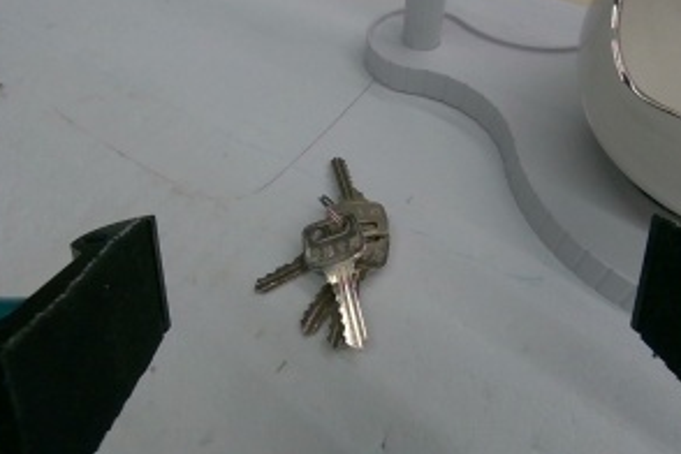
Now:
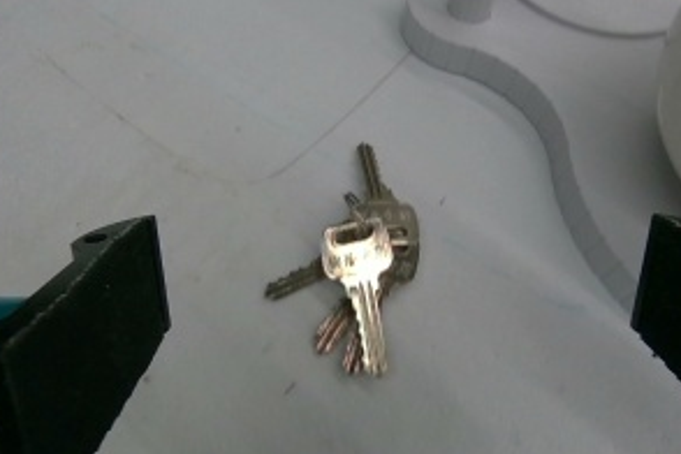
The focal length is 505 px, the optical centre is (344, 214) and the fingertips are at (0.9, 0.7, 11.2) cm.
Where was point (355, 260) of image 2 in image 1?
[332, 250]
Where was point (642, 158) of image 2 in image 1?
[581, 151]
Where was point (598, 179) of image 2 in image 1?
[544, 169]
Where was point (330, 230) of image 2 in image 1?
[308, 227]
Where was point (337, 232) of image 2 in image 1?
[314, 229]
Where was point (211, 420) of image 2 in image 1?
[211, 400]
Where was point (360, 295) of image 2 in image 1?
[338, 278]
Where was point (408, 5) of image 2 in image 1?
[368, 42]
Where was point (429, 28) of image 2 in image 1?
[388, 58]
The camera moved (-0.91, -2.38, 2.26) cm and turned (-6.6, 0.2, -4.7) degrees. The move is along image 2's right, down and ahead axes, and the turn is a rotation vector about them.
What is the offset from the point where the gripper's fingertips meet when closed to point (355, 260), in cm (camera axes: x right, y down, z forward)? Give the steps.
Same point in image 1: (332, 250)
Lens distortion: small
Corrected for the turn = (332, 250) rotated by (6.6, -0.2, 4.7) degrees = (330, 191)
Disparity in y = 191 - 260 = -69 px
Pixels from centre = 191 - 214 = -23 px
Depth = (focal length * move down - pixels from centre * move ahead) / disparity = (505 * (-2.38) - (-23) * 2.26) / (-69) = (-1201.9 - (-51.98)) / (-69) = -1149.92 / (-69) = 16.7 cm
Right of the camera = (x - centre x) * depth / focal length = (355 - 344) * 16.7 / 505 = 0.4 cm
Down from the camera = (y - centre y) * depth / focal length = (260 - 214) * 16.7 / 505 = 1.5 cm
Offset = (right, down, depth) - fingertips = (0.4, 1.5, 16.7) - (0.9, 0.7, 11.2) = (-0.5, 0.8, 5.5) cm
If I closed now, would that point be between the fingertips? no
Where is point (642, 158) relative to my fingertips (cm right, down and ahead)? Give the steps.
Same point in image 1: (581, 151)
Lens distortion: small
Corrected for the turn = (581, 151) rotated by (6.6, -0.2, 4.7) degrees = (590, 111)
Disparity in x = 590 - 642 = -52 px
Pixels from centre = 590 - 344 = 246 px
Depth = (focal length * move right - pixels from centre * move ahead) / disparity = (505 * (-0.91) - 246 * 2.26) / (-52) = (-459.55 - 555.96) / (-52) = -1015.51 / (-52) = 19.5 cm
Right of the camera = (x - centre x) * depth / focal length = (642 - 344) * 19.5 / 505 = 11.5 cm
Down from the camera = (y - centre y) * depth / focal length = (158 - 214) * 19.5 / 505 = -2.2 cm
Offset = (right, down, depth) - fingertips = (11.5, -2.2, 19.5) - (0.9, 0.7, 11.2) = (10.6, -2.9, 8.3) cm
If I closed now, would that point be between the fingertips? no
